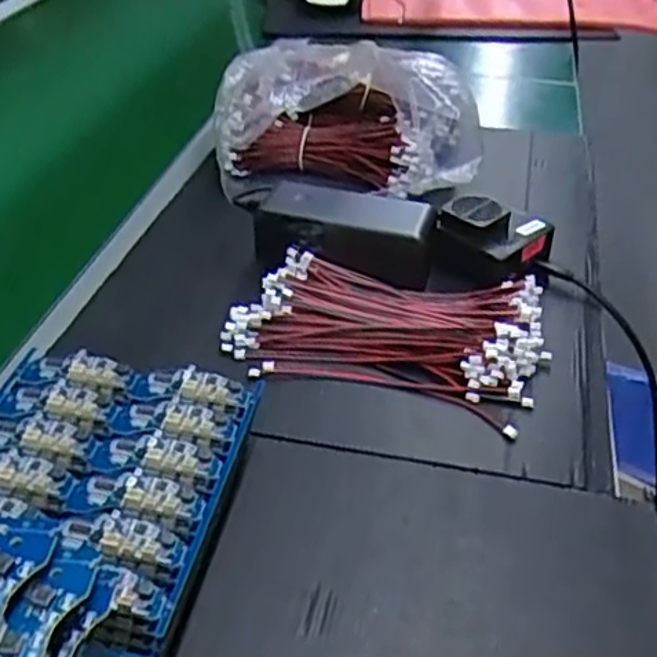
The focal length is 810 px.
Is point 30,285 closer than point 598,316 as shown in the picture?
No

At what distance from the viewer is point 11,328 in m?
1.142

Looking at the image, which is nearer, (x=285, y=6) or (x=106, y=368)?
(x=106, y=368)

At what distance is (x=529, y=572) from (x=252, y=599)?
137 millimetres

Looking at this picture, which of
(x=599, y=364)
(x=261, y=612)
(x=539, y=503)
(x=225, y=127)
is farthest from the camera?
(x=225, y=127)

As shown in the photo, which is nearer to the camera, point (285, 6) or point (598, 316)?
point (598, 316)

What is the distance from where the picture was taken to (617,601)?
386mm

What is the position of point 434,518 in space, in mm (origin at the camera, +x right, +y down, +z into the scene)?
(56, 101, 430)

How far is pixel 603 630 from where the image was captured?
37.4 cm

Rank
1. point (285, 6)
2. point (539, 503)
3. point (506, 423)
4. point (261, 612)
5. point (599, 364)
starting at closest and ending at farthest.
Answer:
1. point (261, 612)
2. point (539, 503)
3. point (506, 423)
4. point (599, 364)
5. point (285, 6)

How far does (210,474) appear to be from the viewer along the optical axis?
1.301 feet

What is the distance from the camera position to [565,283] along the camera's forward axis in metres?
0.597

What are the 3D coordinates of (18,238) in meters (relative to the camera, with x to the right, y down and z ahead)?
(-0.439, -0.127, 1.144)

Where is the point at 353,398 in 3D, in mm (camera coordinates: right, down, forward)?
(16, 44, 507)

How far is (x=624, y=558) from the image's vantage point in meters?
0.403

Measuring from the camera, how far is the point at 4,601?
0.239m

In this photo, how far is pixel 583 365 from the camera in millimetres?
535

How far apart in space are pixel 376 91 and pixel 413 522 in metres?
0.415

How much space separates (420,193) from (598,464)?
0.315m

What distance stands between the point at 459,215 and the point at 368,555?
0.927 feet

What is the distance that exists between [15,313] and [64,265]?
0.313 ft

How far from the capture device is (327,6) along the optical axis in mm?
1136

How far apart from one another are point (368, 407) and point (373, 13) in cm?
78.6
